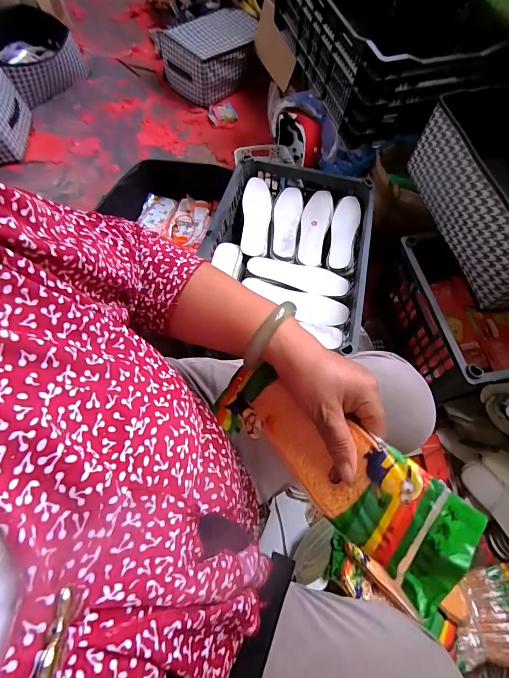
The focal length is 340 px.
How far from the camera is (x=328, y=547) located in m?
0.68

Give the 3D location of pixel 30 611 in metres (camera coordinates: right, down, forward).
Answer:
(-0.087, 0.105, 0.158)

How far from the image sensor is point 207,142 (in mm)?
1308

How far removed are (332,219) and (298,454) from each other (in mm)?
643

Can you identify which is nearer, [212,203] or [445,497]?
[445,497]

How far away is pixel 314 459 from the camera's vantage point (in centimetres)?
30.2

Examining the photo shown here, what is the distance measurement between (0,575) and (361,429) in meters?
0.23

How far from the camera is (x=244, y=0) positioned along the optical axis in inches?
50.05

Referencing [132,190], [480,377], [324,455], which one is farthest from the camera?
[132,190]

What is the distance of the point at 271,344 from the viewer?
30.5cm

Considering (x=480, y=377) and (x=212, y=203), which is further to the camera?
(x=212, y=203)

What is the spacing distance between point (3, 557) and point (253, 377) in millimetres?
225

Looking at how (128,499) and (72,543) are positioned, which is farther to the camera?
(128,499)

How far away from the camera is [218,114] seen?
1.32m

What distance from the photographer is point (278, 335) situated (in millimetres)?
302

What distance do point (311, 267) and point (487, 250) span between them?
0.34 metres

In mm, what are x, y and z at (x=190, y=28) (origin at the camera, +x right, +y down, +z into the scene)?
(-285, -1390, 1381)

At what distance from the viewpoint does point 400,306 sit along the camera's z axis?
2.703ft

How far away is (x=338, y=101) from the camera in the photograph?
0.83 metres

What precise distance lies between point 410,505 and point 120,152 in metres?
1.40

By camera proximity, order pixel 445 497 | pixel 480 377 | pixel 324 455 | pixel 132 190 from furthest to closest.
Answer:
pixel 132 190 → pixel 480 377 → pixel 324 455 → pixel 445 497

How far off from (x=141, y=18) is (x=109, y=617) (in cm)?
280.7

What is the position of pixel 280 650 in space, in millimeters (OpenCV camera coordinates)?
(28, 290, 361)
